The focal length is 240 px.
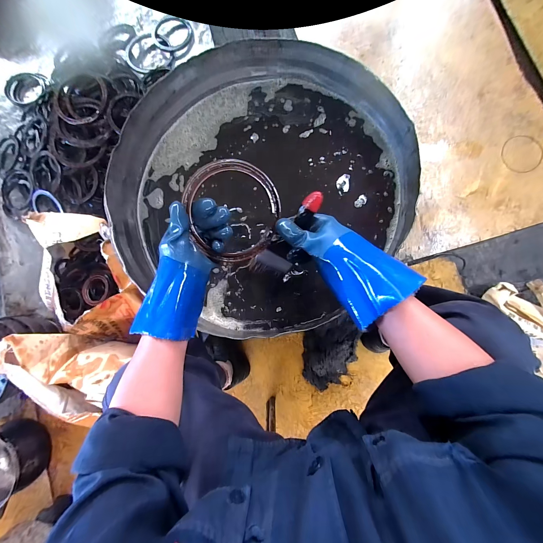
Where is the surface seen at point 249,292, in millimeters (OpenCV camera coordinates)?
(-44, 43, 482)

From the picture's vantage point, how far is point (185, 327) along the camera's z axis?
0.334 m

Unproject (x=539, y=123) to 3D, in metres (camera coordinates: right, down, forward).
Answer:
(0.788, -0.436, 0.706)

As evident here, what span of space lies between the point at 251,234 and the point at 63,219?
547 millimetres

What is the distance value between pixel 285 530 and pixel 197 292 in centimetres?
27.0

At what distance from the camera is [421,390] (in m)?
0.271

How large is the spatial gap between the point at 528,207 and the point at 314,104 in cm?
68.4

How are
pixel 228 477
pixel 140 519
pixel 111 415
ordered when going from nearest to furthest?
pixel 140 519 → pixel 111 415 → pixel 228 477

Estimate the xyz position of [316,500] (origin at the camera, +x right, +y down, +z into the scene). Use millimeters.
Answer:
(42, 214, 225)

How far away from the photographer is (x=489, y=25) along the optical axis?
2.492 ft

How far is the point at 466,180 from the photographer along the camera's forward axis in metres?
0.728

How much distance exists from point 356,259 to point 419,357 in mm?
134

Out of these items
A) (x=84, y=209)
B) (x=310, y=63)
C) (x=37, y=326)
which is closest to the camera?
(x=310, y=63)

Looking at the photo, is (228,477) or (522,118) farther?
(522,118)

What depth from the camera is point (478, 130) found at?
0.737 metres

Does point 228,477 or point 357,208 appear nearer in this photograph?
point 228,477

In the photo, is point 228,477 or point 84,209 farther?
point 84,209

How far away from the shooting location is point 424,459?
8.39 inches

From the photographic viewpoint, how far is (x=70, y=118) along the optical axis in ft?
2.344

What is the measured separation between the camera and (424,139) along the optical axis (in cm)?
76.7

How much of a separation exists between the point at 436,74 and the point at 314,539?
1141 millimetres

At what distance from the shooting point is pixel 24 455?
0.679 meters

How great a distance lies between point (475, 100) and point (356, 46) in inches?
16.65
